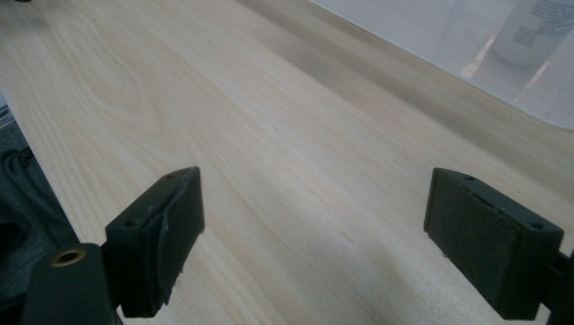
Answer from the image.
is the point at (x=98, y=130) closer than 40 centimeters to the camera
yes

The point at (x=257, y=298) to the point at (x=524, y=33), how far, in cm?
19.4 centimeters

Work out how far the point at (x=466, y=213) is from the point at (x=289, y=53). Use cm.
15.6 centimeters

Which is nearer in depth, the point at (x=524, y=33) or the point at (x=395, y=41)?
the point at (x=524, y=33)

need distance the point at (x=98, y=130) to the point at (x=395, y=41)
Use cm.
20.0 centimeters

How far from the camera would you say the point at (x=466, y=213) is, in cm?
8.0 centimeters

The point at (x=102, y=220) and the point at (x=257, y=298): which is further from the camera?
the point at (x=102, y=220)

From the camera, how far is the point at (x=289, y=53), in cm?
20.0 centimeters

